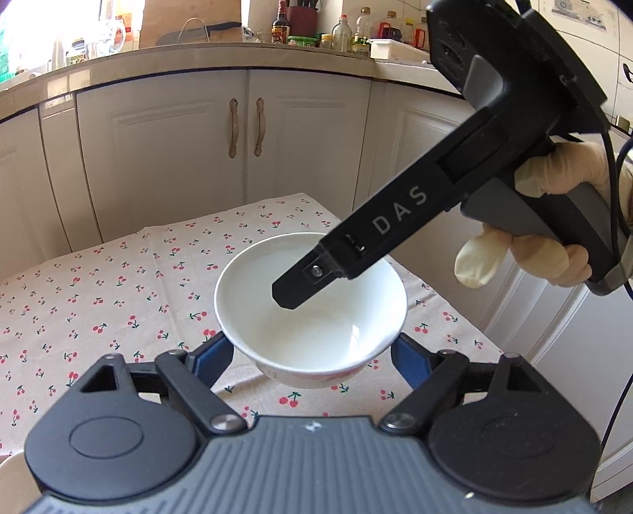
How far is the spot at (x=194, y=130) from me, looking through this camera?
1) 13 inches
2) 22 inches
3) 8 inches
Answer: 2
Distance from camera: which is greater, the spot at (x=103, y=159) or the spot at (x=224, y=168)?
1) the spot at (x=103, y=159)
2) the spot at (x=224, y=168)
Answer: 2
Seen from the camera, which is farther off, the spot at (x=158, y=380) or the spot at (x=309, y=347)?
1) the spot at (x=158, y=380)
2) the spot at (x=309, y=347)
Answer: 2
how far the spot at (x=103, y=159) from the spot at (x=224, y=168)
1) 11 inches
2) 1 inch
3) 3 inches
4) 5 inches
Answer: 1
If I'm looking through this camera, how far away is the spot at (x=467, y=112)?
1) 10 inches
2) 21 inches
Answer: 2
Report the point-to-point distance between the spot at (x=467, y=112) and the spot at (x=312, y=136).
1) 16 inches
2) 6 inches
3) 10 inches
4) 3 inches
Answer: 1
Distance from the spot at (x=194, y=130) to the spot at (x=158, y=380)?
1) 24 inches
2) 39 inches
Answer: 1
